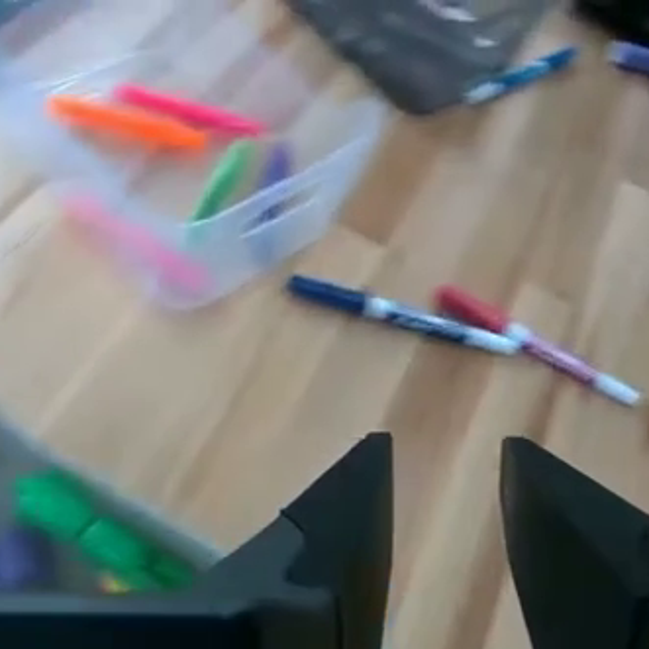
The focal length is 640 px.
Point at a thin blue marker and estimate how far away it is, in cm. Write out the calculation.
Position in the image: (349, 300)
Opposite edges: (290, 282), (517, 350)
Apparent size = sqrt((517 - 290)^2 + (350 - 282)^2) = 237 px
Actual size: about 13.6 cm
Distance from the camera = focal length * actual size / apparent size = 640 * 13.6 / 237 = 36.7 cm
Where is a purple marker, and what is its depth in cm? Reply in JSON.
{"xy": [634, 57], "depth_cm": 56.1}
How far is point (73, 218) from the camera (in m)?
0.338
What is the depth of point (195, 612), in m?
0.034
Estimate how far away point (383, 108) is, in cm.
45.0
